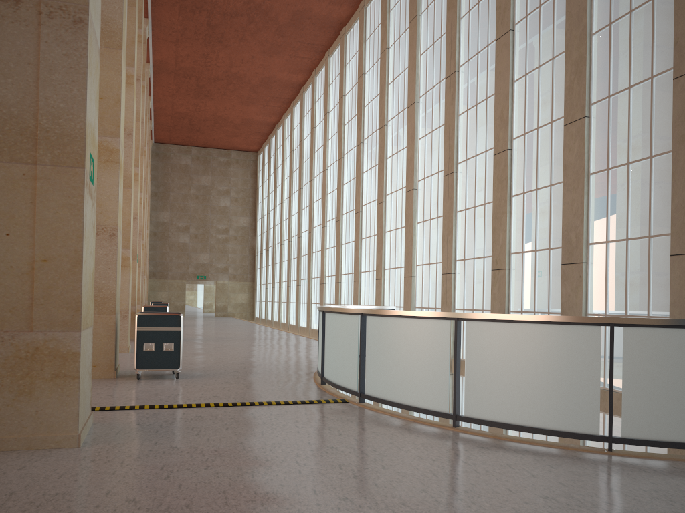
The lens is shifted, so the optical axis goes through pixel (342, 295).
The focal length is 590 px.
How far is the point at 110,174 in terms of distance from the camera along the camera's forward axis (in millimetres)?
13732

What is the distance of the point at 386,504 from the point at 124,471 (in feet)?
9.59

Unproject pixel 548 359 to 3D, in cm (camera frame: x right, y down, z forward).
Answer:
(282, 88, 811)

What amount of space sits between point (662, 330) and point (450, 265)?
13.1 metres

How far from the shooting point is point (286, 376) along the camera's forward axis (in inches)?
580

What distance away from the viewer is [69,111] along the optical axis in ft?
24.4

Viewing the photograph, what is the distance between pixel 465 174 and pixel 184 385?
39.2ft

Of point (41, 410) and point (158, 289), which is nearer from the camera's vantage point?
point (41, 410)

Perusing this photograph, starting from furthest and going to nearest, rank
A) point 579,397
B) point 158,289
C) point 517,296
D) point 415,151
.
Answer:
1. point 158,289
2. point 415,151
3. point 517,296
4. point 579,397

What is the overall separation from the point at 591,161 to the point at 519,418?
27.5 ft

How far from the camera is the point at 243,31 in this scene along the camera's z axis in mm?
34067

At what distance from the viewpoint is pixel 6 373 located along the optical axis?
23.7 ft

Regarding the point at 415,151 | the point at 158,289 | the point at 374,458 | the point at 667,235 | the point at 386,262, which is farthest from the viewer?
the point at 158,289

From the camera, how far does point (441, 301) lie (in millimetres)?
21095

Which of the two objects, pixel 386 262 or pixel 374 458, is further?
pixel 386 262

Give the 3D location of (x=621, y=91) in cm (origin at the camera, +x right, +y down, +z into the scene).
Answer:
(623, -457, 1323)

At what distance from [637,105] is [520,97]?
15.3 feet

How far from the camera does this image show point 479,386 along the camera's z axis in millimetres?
8717

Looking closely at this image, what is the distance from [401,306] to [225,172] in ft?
136

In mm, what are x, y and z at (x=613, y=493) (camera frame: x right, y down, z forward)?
(2758, 2023, 6018)

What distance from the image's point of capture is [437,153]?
22045 millimetres

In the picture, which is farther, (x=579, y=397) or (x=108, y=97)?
(x=108, y=97)

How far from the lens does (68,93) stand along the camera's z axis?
7435 millimetres
